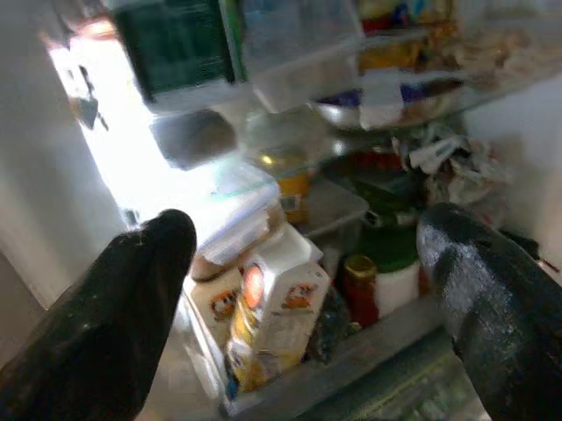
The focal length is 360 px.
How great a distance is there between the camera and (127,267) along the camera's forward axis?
0.07 m

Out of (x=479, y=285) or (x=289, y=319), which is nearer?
(x=479, y=285)

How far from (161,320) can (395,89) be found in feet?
1.03

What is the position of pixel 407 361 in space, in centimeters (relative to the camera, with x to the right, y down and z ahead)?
(18.3, 22.2, 51.7)

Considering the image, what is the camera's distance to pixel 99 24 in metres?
0.23

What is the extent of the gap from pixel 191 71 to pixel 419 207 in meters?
0.37

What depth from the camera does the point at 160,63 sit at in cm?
23.7

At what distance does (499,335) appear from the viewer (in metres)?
0.07

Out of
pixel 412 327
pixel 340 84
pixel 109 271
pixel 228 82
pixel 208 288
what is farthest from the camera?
pixel 412 327

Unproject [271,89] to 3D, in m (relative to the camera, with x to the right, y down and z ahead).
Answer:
(-0.009, -0.111, 0.328)

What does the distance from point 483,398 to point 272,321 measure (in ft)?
1.04

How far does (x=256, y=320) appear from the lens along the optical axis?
1.224 feet

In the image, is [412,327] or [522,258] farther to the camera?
[412,327]

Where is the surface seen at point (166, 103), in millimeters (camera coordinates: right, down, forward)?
(-81, -75, 250)

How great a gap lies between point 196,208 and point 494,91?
1.055ft

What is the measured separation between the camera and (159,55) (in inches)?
9.24

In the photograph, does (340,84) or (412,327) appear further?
(412,327)

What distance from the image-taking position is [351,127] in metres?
0.33

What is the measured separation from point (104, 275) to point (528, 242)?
559 millimetres

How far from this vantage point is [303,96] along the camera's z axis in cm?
33.8

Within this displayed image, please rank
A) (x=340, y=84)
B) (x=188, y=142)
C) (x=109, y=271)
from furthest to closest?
(x=340, y=84) → (x=188, y=142) → (x=109, y=271)

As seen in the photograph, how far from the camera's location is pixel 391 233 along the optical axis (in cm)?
47.6

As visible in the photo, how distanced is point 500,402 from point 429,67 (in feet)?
1.45
